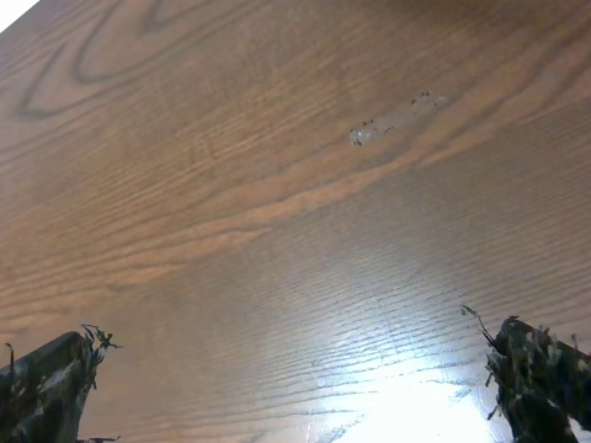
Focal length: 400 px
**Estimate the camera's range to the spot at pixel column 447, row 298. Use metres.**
0.327 metres

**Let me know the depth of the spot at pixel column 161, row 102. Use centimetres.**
40.2 centimetres

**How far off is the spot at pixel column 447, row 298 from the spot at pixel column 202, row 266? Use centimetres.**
22.7 centimetres

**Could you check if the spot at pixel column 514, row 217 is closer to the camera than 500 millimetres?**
yes

